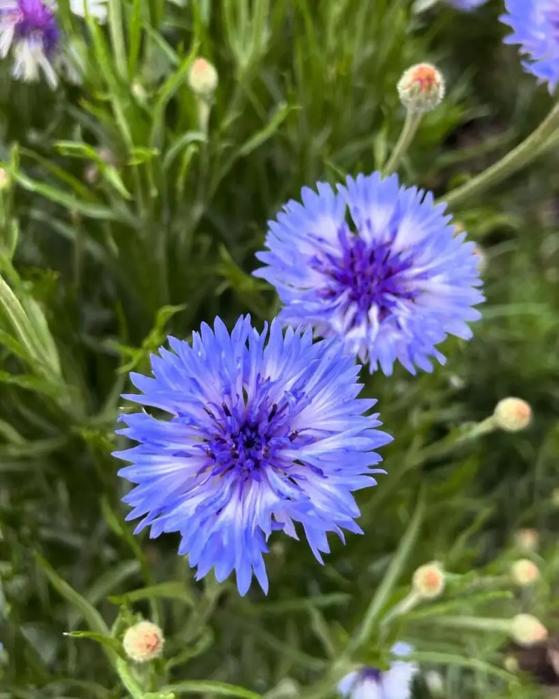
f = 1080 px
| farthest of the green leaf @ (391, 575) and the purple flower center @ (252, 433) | the green leaf |
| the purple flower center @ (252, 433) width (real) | 2.2 cm |
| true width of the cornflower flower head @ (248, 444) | 4.5 cm |
